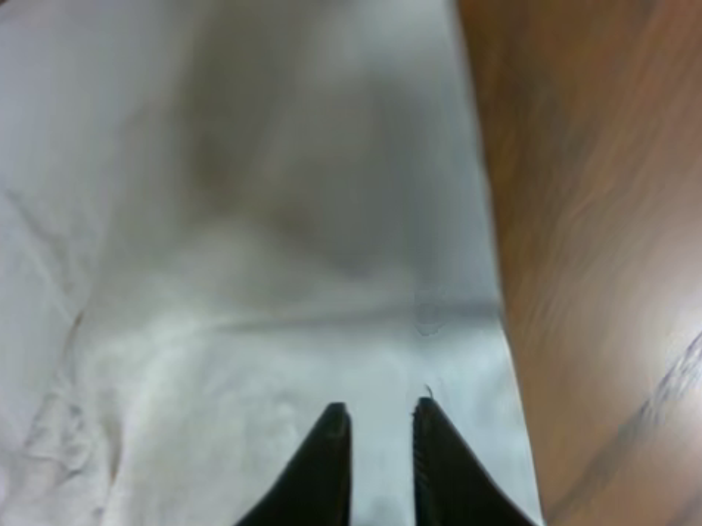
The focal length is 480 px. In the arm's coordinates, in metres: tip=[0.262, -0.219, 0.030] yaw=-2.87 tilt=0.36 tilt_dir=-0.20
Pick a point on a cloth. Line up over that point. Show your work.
Cloth: at (202, 267)
Where the gripper would land: (423, 355)
Error right in the picture ≈ -0.068 m
Error up in the picture ≈ 0.019 m
Picture right, in the arm's axes = (cos(yaw), sin(yaw)) = (cos(-2.87), sin(-2.87)) = (-0.963, -0.268)
Picture up, in the arm's axes = (-sin(yaw), cos(yaw)) = (0.268, -0.963)
Move = error right × picture right + error up × picture up = -0.068 × (-0.963, -0.268) + 0.019 × (0.268, -0.963) = (0.071, 0.000) m
Goal = tip + move = (0.262, -0.219) + (0.071, 0.000) = (0.333, -0.219) m
Distance to move = √(0.071² + 0.000²) = 0.071 m
Lined up to begin with (within 0.02 m)? 0.071 ≥ 0.02, so no
